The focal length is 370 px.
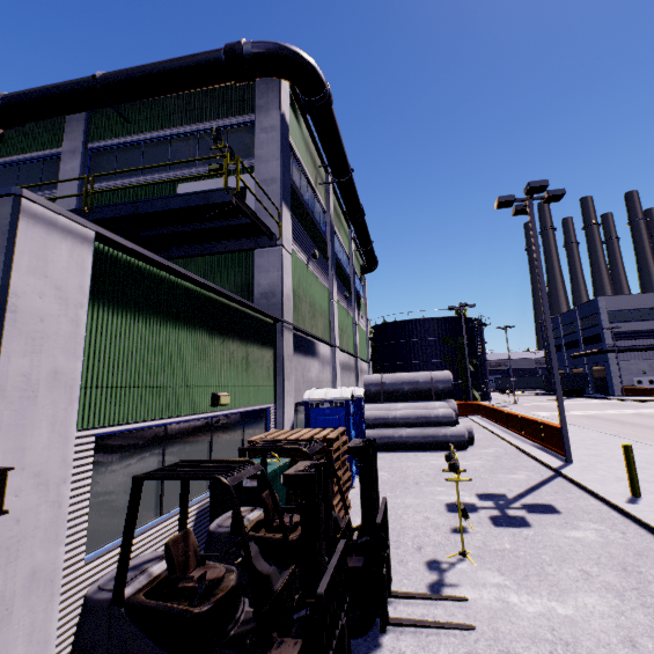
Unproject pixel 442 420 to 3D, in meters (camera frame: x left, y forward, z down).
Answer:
(-5.49, 17.40, 4.39)

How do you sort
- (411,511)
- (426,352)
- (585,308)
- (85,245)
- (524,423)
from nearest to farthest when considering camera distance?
(85,245) → (411,511) → (524,423) → (426,352) → (585,308)

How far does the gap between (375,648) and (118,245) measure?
6.04 m

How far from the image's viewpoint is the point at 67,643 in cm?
445

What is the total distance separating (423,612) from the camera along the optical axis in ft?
16.6

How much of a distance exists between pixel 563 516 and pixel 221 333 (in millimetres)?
8519

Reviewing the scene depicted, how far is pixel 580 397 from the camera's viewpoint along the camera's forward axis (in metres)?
54.4

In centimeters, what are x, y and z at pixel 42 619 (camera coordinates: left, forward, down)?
(282, 395, 291)

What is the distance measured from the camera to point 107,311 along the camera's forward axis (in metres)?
5.21

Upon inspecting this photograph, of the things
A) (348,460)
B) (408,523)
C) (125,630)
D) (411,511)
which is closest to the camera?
(125,630)

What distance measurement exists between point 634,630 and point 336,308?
55.1 ft

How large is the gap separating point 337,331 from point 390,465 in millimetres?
7980

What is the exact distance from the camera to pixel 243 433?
30.2 feet

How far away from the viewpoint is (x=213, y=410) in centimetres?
775

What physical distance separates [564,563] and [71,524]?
7248 mm

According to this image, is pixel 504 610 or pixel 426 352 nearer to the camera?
pixel 504 610

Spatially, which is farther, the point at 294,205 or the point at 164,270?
the point at 294,205

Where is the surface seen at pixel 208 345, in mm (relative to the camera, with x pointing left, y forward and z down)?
(2393, 7714, 365)

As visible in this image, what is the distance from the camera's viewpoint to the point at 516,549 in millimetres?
6707

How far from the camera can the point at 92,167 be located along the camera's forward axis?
48.2 ft

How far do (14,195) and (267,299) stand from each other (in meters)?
8.06

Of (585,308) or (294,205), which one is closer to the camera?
(294,205)

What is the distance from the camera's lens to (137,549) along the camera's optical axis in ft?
18.2
